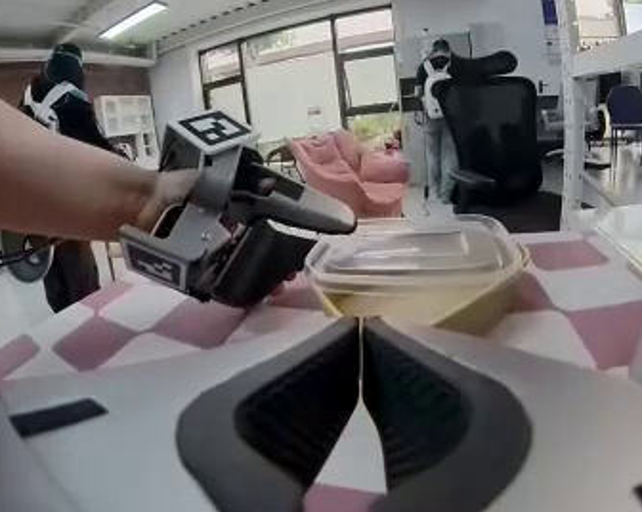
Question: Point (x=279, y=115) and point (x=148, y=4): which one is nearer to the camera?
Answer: point (x=148, y=4)

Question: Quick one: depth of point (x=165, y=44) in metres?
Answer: 3.92 metres

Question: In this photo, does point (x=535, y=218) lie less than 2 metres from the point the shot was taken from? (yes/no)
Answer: yes

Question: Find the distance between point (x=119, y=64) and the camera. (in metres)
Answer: 3.65 metres

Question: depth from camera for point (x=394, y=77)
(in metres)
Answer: 3.24 metres

